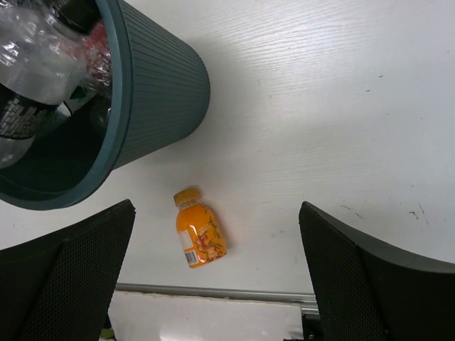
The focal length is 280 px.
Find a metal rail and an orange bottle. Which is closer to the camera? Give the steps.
Metal rail: at (213, 293), depth ≈ 50.7 cm
Orange bottle: at (199, 231), depth ≈ 41.7 cm
Compare the depths: 41.7 < 50.7
Answer: orange bottle
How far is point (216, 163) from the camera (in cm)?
44.6
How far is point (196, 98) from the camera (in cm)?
36.7
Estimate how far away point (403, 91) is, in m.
0.345
